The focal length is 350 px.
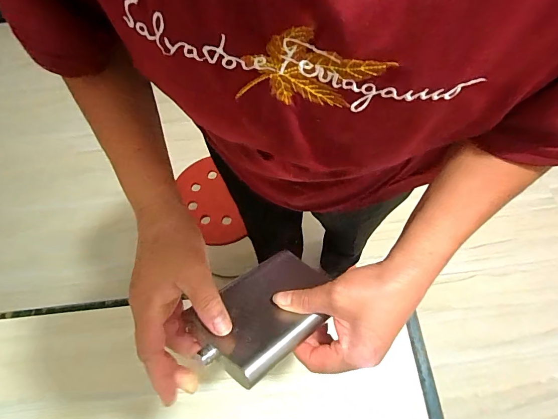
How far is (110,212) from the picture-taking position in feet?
5.416

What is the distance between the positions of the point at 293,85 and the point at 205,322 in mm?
186

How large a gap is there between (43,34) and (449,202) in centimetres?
33.1

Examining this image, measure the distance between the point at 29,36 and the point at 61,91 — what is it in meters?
2.239

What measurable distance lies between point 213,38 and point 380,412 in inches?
25.47

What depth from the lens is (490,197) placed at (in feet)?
0.886

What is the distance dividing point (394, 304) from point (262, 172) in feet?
0.578

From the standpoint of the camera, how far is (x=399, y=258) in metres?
0.277

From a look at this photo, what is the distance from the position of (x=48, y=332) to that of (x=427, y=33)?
30.62 inches

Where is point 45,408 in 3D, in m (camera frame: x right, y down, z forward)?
(-0.402, 0.343, 0.607)

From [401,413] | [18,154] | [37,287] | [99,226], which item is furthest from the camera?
[18,154]

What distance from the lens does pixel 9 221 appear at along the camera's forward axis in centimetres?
147.9

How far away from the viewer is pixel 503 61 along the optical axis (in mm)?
177

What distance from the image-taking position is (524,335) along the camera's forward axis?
3.828ft

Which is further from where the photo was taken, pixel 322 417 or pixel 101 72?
pixel 322 417

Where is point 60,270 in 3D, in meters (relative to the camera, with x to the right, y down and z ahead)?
(-0.909, 0.252, 1.469)

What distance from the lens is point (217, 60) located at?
7.69 inches

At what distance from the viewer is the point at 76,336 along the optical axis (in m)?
0.658

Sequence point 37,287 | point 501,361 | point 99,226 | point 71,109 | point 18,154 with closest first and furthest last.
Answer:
point 501,361, point 37,287, point 99,226, point 18,154, point 71,109

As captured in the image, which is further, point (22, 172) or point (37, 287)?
point (22, 172)

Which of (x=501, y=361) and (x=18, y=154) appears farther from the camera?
(x=18, y=154)

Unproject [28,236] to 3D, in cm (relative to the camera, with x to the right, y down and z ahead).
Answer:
(-105.0, 11.2, 147.6)

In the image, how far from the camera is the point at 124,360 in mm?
644
